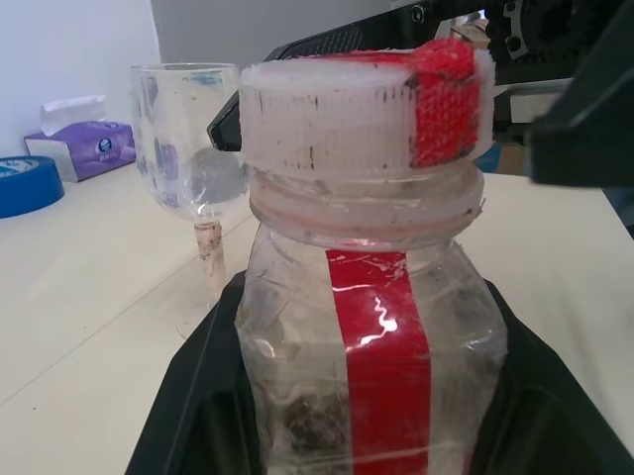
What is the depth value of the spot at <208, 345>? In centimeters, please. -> Approximately 6.5 centimeters.
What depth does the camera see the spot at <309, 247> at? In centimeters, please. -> Approximately 6.2 centimeters.
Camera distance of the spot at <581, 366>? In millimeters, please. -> Approximately 234 millimeters.
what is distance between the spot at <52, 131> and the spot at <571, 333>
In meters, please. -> Approximately 0.676 meters.
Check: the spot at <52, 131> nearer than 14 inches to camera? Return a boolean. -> False
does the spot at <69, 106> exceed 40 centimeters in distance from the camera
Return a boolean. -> True
